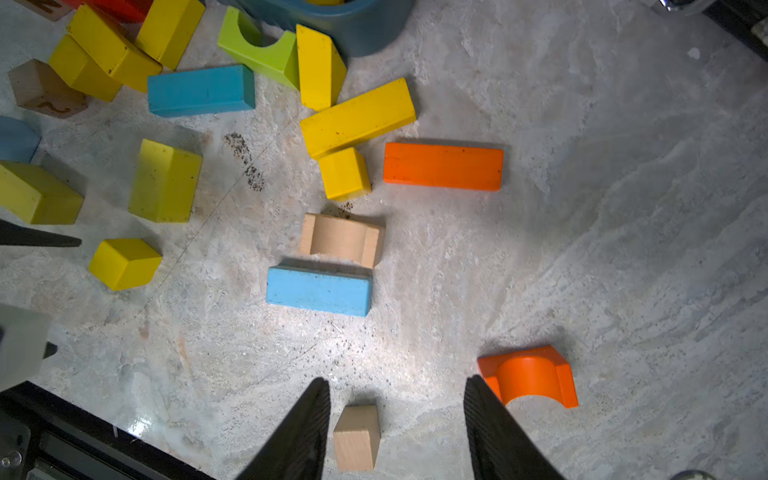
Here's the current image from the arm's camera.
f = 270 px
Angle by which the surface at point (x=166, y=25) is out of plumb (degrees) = 87
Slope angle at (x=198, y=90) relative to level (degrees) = 2
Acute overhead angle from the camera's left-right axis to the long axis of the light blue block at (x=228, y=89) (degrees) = 2
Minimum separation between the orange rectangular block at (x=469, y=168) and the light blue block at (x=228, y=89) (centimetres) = 12.0
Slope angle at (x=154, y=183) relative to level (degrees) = 3
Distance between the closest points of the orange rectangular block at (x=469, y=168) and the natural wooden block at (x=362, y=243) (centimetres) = 3.4
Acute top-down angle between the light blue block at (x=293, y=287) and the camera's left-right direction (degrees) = 6
